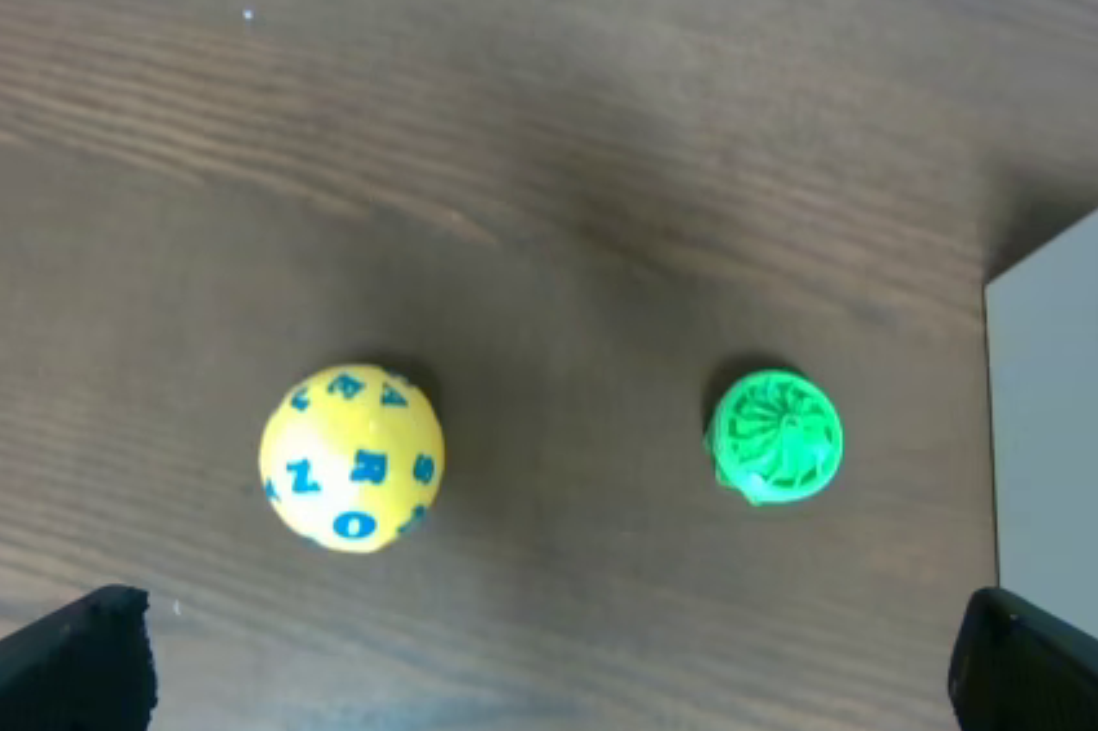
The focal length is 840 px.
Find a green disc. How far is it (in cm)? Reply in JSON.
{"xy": [773, 430], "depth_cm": 32.7}
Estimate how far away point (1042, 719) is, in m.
0.08
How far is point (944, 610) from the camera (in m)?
0.34
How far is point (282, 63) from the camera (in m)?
0.40
